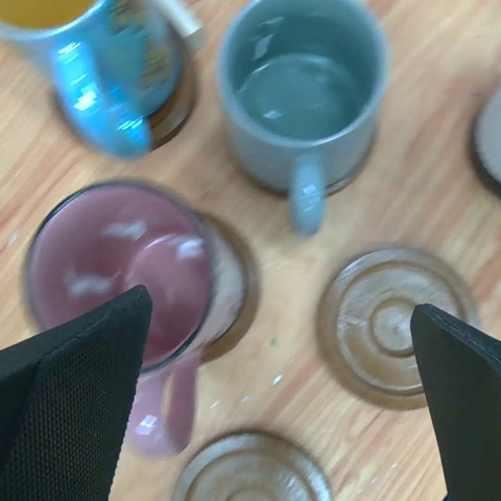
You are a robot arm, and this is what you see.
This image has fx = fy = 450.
**After turning this image 90 degrees to the right, is the handle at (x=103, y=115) in the top or bottom half?**
top

**Would light from a torch held at the handle have to travel right or left across the picture to reach the grey-blue cup?**
right

